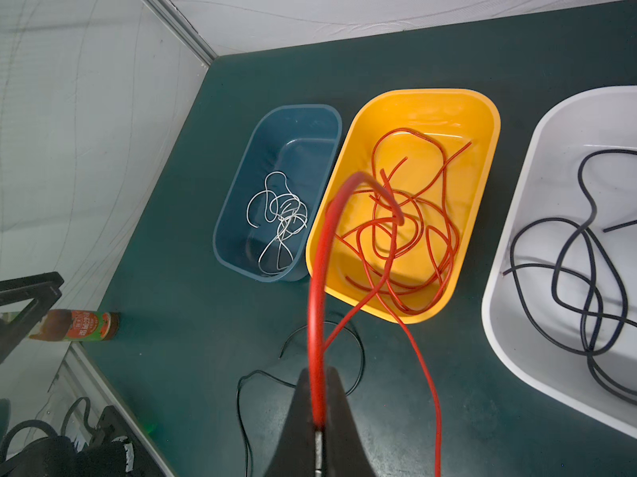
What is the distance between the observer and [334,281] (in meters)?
0.326

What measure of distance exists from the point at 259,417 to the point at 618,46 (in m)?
0.590

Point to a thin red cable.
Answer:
(315, 297)

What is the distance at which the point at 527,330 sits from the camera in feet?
0.836

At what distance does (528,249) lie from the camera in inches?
10.69

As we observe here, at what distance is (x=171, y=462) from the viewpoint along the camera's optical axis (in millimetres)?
408

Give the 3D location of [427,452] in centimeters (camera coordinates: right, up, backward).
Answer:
(10.8, -19.7, -27.0)

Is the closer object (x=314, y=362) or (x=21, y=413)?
(x=314, y=362)

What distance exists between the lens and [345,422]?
0.229ft

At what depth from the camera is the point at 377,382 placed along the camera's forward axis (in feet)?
1.009

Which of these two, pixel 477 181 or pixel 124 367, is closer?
pixel 477 181

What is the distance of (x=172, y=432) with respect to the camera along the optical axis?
42.2cm

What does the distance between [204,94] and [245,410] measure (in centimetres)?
66.6

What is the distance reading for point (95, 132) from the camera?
0.559 meters

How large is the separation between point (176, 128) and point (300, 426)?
784 mm

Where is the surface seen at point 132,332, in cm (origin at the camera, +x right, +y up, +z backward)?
(-36.5, -17.2, -53.3)

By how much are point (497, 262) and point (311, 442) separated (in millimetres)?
228

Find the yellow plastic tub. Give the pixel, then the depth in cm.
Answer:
(420,105), 32.3 cm

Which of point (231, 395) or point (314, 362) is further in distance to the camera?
point (231, 395)
